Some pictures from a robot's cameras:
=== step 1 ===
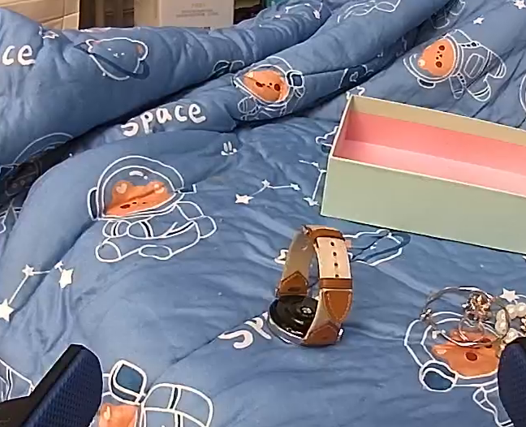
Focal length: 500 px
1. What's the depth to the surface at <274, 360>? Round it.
Roughly 9 inches.
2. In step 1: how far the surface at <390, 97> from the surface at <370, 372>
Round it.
Roughly 14 inches.
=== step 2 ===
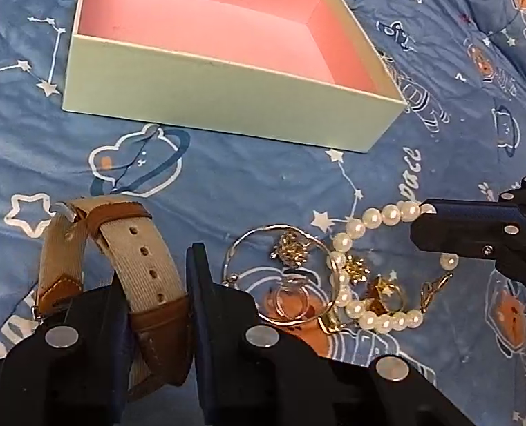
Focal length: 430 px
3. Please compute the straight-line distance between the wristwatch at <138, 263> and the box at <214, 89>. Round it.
Roughly 5 inches.
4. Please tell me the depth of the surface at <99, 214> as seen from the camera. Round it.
Roughly 4 inches.
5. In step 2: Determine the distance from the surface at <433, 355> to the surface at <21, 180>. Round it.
Roughly 9 inches.
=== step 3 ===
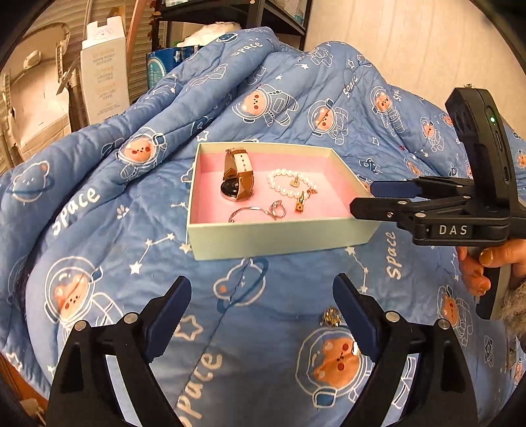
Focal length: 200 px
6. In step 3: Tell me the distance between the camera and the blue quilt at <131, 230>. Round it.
Roughly 7 inches.
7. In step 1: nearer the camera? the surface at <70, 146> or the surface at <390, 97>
The surface at <70, 146>.
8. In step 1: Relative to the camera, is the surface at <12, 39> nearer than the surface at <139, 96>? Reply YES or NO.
YES.
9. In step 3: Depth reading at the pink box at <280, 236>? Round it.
Roughly 7 inches.
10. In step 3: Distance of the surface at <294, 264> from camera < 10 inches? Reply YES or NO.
YES.
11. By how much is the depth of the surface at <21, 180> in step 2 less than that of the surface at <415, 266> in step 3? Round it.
2 inches.
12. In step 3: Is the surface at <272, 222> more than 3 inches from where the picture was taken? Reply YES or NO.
YES.
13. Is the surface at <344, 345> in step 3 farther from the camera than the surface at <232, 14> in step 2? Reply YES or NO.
NO.
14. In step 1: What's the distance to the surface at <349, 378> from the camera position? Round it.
Roughly 9 inches.
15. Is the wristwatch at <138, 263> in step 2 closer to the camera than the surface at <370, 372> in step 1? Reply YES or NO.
YES.
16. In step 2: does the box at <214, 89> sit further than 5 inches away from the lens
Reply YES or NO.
YES.
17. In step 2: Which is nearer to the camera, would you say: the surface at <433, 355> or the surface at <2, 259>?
The surface at <2, 259>.
